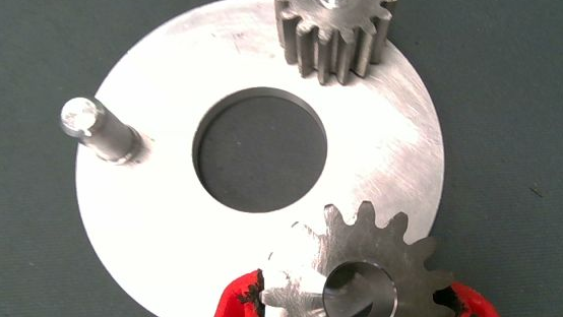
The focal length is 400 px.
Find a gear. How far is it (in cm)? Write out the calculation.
Pixel: (333, 4)
Edge pixels: (276, 15), (391, 15)
Apparent span = 391 - 276 = 115 px
True span ≈ 3.7 cm
Distance from the camera = focal length * true span / apparent span = 400 * 3.7 / 115 = 12.9 cm
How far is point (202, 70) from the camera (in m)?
0.151
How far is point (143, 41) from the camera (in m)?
0.153
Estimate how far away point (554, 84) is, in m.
0.160
